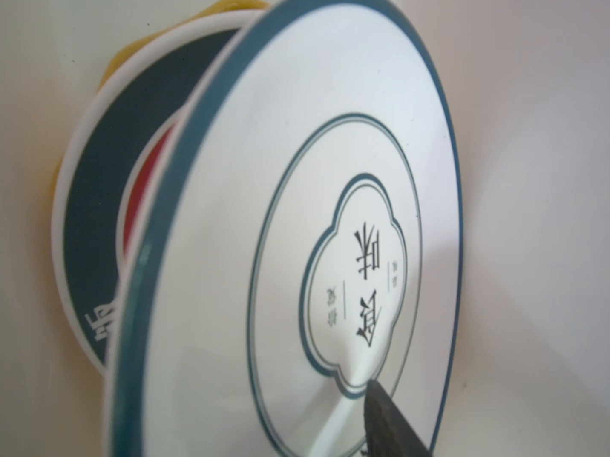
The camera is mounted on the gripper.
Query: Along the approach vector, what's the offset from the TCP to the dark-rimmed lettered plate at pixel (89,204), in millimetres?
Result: I'd say 47 mm.
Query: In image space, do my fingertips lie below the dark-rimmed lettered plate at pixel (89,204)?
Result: Yes.
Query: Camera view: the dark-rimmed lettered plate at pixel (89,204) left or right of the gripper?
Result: Should be left.
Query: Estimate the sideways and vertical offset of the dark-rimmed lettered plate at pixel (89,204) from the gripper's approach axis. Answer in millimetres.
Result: Shift 83 mm to the left and 46 mm up.
